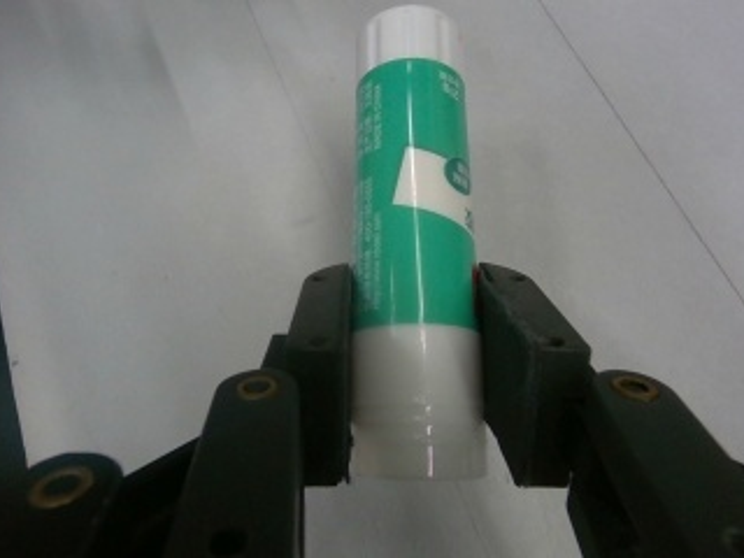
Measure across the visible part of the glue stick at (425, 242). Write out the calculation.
Actual span ~ 2.0 cm
Edge pixels: (355, 245), (473, 240)
Apparent span = sqrt((473 - 355)**2 + (245 - 240)**2) = 118 px
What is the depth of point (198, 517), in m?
0.047
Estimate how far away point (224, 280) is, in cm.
14.9
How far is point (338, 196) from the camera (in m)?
0.154
